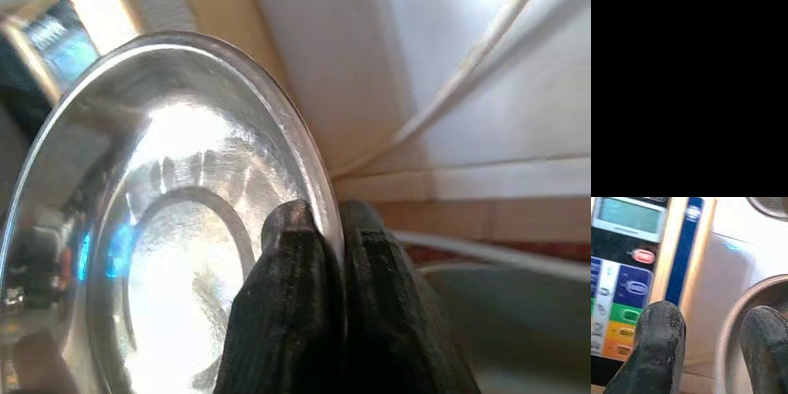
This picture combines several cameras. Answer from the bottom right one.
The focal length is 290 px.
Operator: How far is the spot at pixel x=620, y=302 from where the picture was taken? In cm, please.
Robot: 29.3 centimeters
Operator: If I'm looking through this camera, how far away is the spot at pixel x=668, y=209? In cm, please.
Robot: 28.9 centimeters
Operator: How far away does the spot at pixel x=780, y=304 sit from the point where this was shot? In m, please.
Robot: 0.183 meters
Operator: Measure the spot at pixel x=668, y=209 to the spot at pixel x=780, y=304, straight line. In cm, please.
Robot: 16.2 centimeters
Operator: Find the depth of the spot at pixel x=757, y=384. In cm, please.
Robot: 8.3 centimeters
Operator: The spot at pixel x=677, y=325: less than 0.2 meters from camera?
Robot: yes
